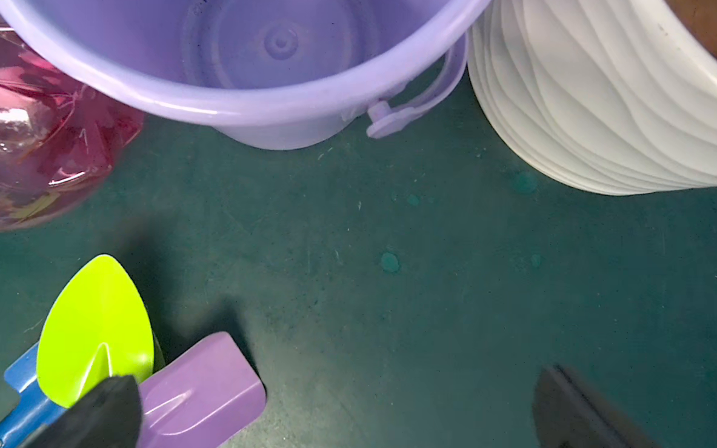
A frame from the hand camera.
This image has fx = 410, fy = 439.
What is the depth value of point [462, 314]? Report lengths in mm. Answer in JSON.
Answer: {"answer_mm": 314}
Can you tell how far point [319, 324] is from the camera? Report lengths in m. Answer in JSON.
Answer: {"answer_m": 0.299}
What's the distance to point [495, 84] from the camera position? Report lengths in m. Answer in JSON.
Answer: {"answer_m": 0.264}
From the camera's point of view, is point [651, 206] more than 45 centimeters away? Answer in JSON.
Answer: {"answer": false}
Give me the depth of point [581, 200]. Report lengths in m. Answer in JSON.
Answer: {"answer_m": 0.331}
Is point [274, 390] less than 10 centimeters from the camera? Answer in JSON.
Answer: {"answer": false}
